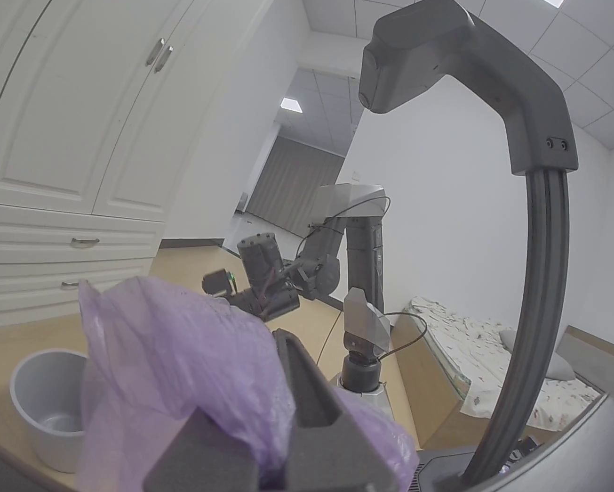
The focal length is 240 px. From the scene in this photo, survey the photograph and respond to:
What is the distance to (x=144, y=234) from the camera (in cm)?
91.6

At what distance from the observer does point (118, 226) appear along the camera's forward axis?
2.499 ft

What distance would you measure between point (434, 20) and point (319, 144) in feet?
21.345

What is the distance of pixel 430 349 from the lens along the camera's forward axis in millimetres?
1417

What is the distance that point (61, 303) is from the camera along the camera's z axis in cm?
63.1

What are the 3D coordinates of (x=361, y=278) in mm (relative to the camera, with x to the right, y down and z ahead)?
(108, 66, 491)

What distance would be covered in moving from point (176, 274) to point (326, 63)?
2.707m

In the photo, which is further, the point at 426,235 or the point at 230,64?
the point at 426,235

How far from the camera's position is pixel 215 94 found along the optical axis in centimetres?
90.8

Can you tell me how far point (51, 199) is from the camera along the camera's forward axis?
1.530ft

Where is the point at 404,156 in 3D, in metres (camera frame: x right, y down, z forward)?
(0.980, -0.842, 2.249)

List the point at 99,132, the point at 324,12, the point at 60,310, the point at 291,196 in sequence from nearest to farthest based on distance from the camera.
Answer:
the point at 99,132 < the point at 60,310 < the point at 324,12 < the point at 291,196

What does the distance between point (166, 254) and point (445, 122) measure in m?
2.901

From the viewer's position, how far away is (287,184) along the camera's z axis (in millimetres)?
6088

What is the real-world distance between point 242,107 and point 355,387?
2222 mm

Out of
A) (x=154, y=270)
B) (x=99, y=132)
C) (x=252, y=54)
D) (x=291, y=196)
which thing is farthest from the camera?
(x=291, y=196)

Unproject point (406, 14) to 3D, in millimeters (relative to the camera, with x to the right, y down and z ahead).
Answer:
(80, -160, 124)

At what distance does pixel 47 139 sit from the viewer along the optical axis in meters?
0.380

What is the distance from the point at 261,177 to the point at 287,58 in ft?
14.098

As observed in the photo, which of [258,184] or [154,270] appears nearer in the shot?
[154,270]

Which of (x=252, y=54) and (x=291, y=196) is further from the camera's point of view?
(x=291, y=196)

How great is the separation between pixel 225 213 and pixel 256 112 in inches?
44.63

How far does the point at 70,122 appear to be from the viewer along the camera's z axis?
1.382 feet
